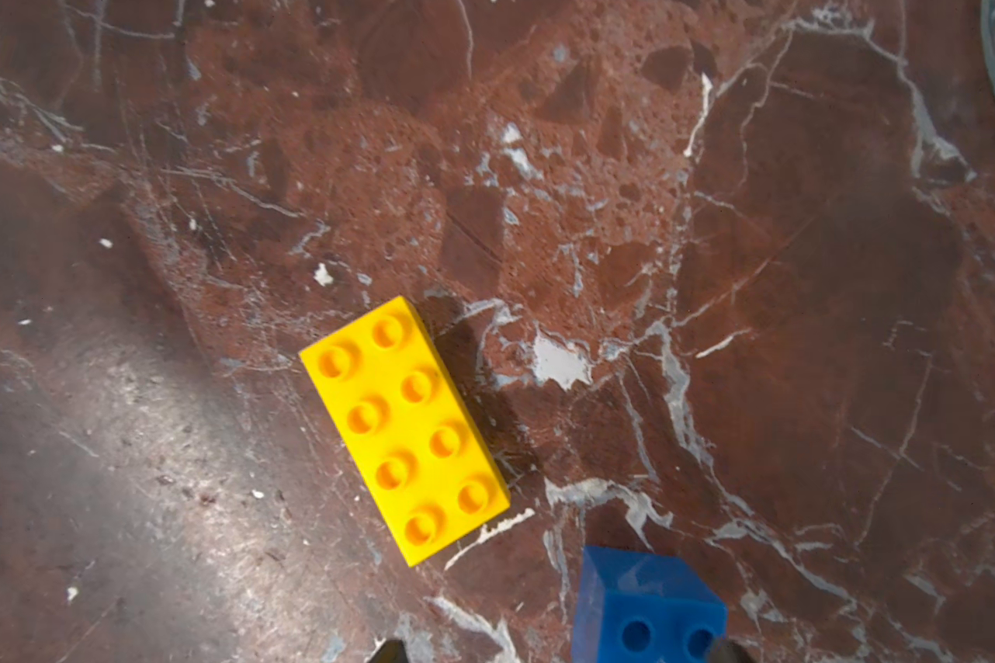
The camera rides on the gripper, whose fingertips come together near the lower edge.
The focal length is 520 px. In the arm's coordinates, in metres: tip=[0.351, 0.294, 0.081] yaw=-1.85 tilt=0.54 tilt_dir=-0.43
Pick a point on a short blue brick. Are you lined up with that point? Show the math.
Short blue brick: at (648, 617)
Going straight down, the gripper lands at: (540, 552)
Gap right in the picture ~ 0.024 m
Gap up in the picture ~ -0.005 m
Picture right, in the arm's axes = (cos(yaw), sin(yaw)) = (cos(-1.85), sin(-1.85)) = (-0.276, -0.961)
Picture up, in the arm's axes = (-sin(yaw), cos(yaw)) = (0.961, -0.276)
Move = gap right * picture right + gap up * picture up = 0.024 * (-0.276, -0.961) + (-0.005) * (0.961, -0.276) = (-0.011, -0.022) m
Goal = tip + move = (0.351, 0.294) + (-0.011, -0.022) = (0.340, 0.272) m
Length of the move = sqrt((-0.011)**2 + (-0.022)**2) = 0.025 m
Lined up (within 0.02 m)? 0.025 >= 0.02, so no
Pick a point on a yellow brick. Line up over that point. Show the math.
Yellow brick: at (379, 374)
Going straight down, the gripper lands at: (540, 552)
Gap right in the picture ~ -0.046 m
Gap up in the picture ~ 0.051 m
Picture right, in the arm's axes = (cos(yaw), sin(yaw)) = (cos(-1.85), sin(-1.85)) = (-0.276, -0.961)
Picture up, in the arm's axes = (-sin(yaw), cos(yaw)) = (0.961, -0.276)
Move = gap right * picture right + gap up * picture up = -0.046 * (-0.276, -0.961) + 0.051 * (0.961, -0.276) = (0.062, 0.030) m
Goal = tip + move = (0.351, 0.294) + (0.062, 0.030) = (0.413, 0.324) m
Length of the move = sqrt(0.062**2 + 0.030**2) = 0.069 m
Lined up to begin with (within 0.02 m)? 0.069 >= 0.02, so no
